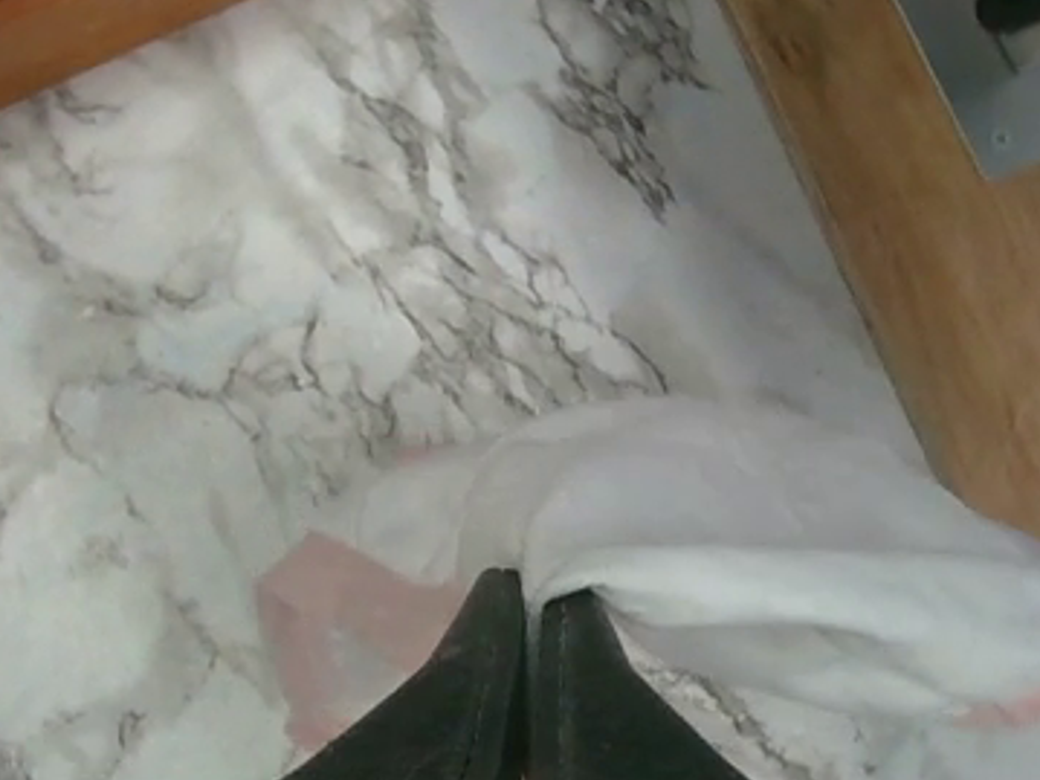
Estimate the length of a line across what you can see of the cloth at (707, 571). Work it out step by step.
Physical span ≈ 3.9 cm
Opposite edges: (701, 404), (711, 677)
Span in pixels = √((711 - 701)² + (677 - 404)²) = 273 px
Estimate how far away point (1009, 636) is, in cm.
14.4
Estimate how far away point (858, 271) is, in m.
0.420
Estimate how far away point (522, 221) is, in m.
0.425
